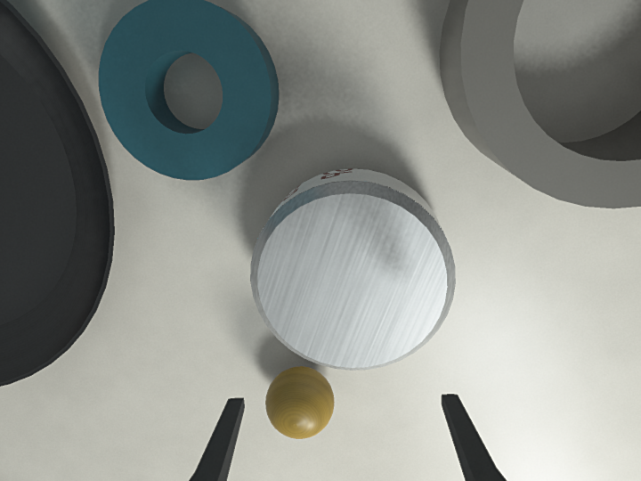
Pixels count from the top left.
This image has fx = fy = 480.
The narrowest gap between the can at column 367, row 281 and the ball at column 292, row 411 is 1.6 cm.
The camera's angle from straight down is 19 degrees.
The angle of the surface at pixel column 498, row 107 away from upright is 90 degrees.
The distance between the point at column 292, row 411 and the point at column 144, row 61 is 16.3 cm.
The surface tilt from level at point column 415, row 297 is 0 degrees.
